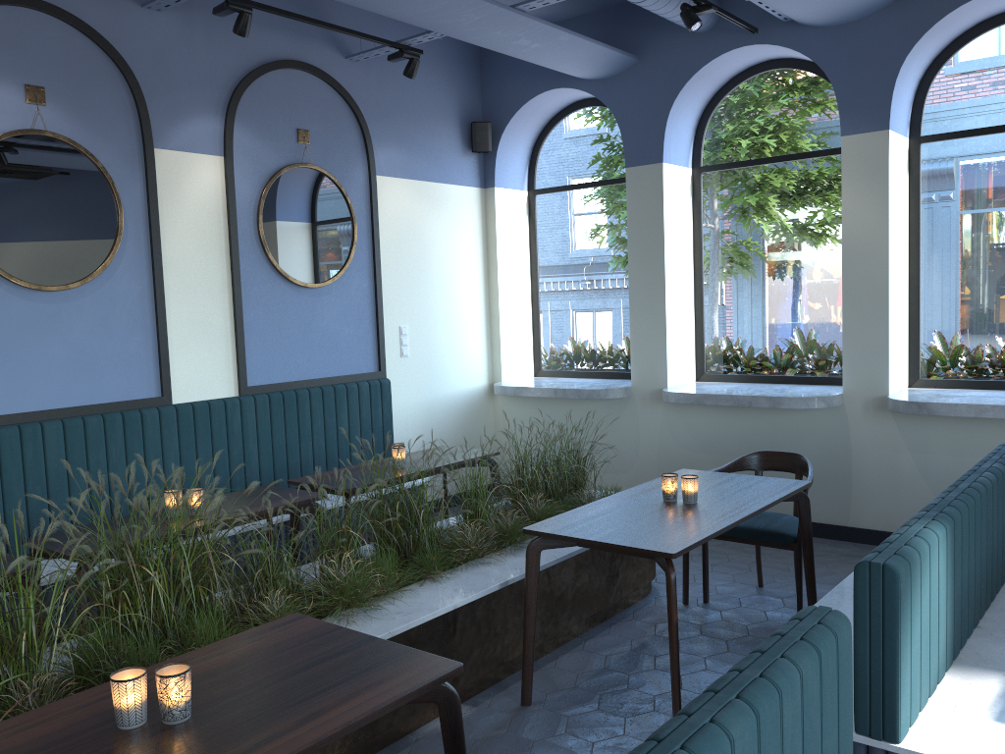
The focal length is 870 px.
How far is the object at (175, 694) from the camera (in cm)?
201.6
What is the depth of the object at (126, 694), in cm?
200.0
